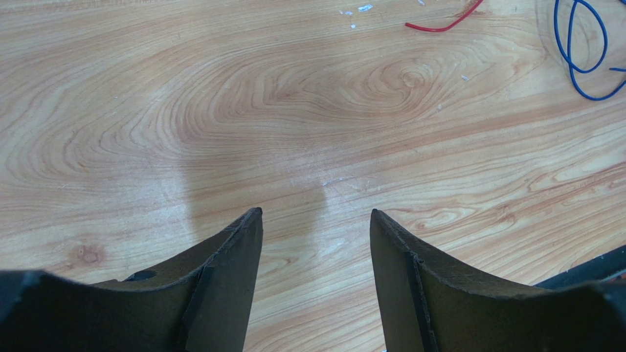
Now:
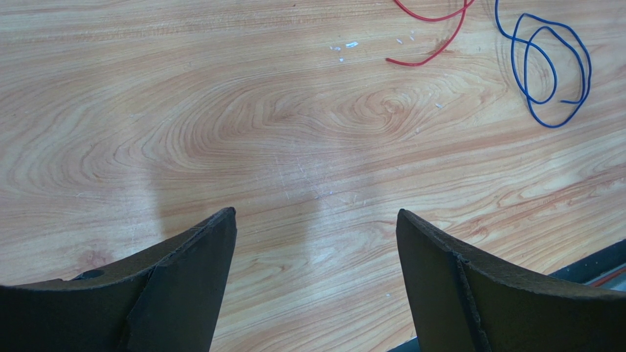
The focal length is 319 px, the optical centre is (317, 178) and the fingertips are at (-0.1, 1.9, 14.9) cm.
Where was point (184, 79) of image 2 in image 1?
[172, 53]
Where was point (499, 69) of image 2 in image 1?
[538, 33]
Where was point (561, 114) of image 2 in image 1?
[608, 84]
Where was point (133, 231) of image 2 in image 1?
[125, 224]
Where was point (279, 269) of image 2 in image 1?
[285, 262]
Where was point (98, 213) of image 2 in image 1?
[86, 205]
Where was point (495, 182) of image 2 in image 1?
[526, 164]
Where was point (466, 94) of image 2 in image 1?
[497, 63]
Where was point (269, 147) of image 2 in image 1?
[271, 129]
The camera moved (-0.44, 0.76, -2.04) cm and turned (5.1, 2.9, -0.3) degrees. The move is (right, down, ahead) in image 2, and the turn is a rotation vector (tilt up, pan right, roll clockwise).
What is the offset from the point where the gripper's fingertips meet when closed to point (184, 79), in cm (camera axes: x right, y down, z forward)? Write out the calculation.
Match in image 1: (172, 53)
Lens distortion: small
Without the rotation = (172, 53) rotated by (-5.1, -2.9, 0.3) degrees = (157, 81)
Shift in x = 157 - 184 = -27 px
Pixels from centre = 157 - 317 = -160 px
Depth = (focal length * move right - pixels from centre * move ahead) / shift = (319 * (-0.44) - (-160) * (-2.04)) / (-27) = (-140.36 - 326.4) / (-27) = -466.76 / (-27) = 17.3 cm
Right of the camera ≈ -7.3 cm
Down from the camera ≈ -5.5 cm
From the fingertips = (right, down, depth) - fingertips = (-7.3, -5.5, 17.3) - (-0.1, 1.9, 14.9) = (-7.2, -7.4, 2.4) cm
Is that point where the fingertips would close? no
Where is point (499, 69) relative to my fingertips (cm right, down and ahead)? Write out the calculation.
Match in image 1: (538, 33)
Lens distortion: small
Without the rotation = (538, 33) rotated by (-5.1, -2.9, 0.3) degrees = (509, 71)
Shift in x = 509 - 499 = 10 px
Pixels from centre = 509 - 317 = 192 px
Depth = (focal length * move right - pixels from centre * move ahead) / shift = (319 * (-0.44) - 192 * (-2.04)) / 10 = (-140.36 - (-391.68)) / 10 = 251.32 / 10 = 25.1 cm
Right of the camera ≈ 14.5 cm
Down from the camera ≈ -8.7 cm
From the fingertips = (right, down, depth) - fingertips = (14.5, -8.7, 25.1) - (-0.1, 1.9, 14.9) = (14.6, -10.6, 10.2) cm
Is that point where the fingertips would close? no
